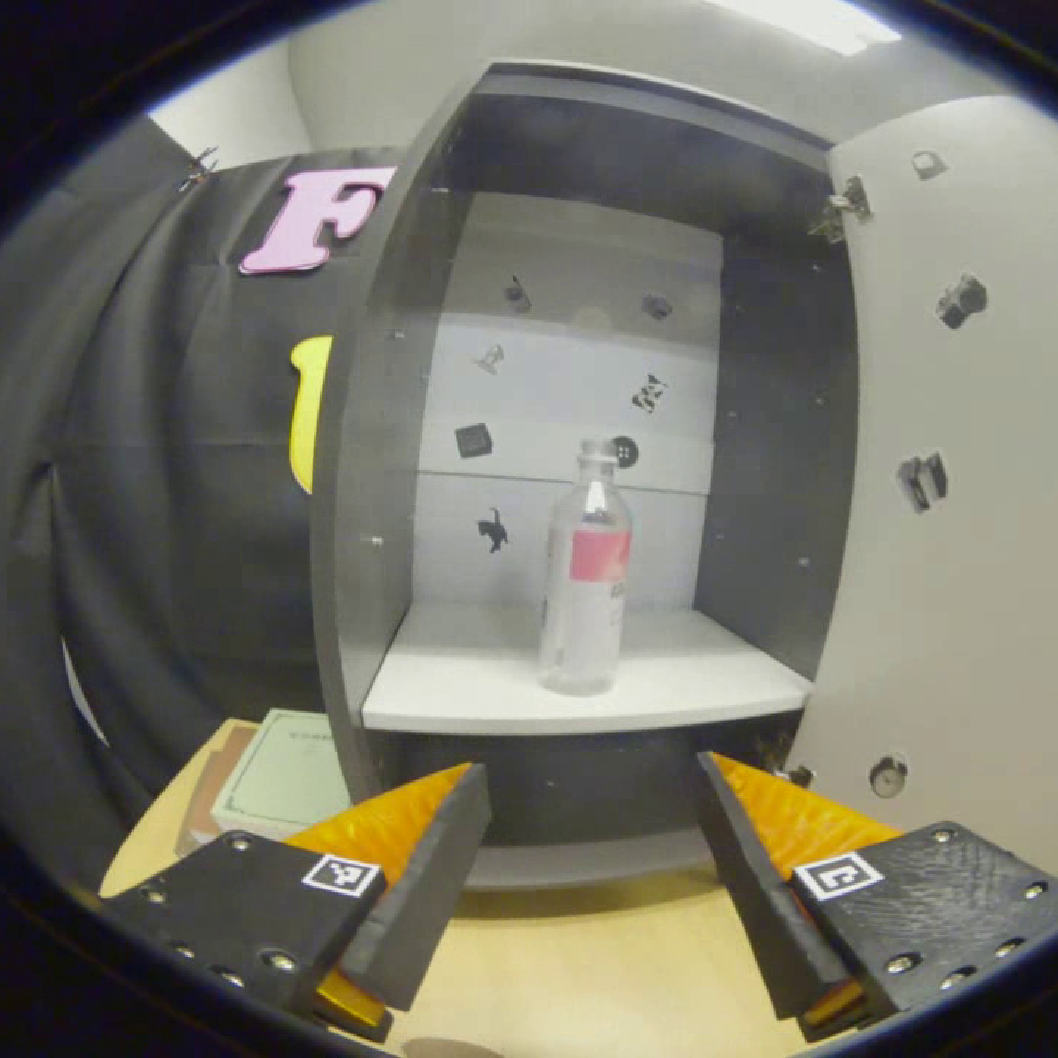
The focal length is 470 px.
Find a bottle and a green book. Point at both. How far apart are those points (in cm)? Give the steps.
Bottle: at (591, 519), depth ≈ 31.6 cm
Green book: at (284, 791), depth ≈ 37.0 cm
Offset in the image plane ≈ 48.6 cm
Depth offset = 37.0 - 31.6 = 5.4 cm
Total distance = √(offset in the image plane² + depth offset²) = √(48.6² + 5.4²) = 48.9 cm
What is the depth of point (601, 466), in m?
0.326
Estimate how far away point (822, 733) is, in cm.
33.2
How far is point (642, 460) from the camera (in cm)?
57.2
